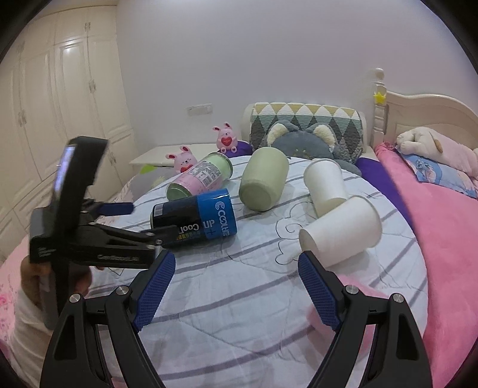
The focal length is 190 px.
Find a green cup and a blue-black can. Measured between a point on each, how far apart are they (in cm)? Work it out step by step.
Green cup: pixel (263, 182), depth ≈ 26.3 cm
Blue-black can: pixel (201, 217), depth ≈ 22.0 cm
Offset across the image ≈ 9.3 cm
Depth offset = 26.3 − 22.0 = 4.3 cm
Straight-line distance = √(offset across the image² + depth offset²) = √(9.3² + 4.3²) = 10.2 cm
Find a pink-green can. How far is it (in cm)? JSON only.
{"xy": [208, 175], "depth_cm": 30.4}
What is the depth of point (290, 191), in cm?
32.6
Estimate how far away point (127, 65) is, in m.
1.212
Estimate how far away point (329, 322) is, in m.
0.066
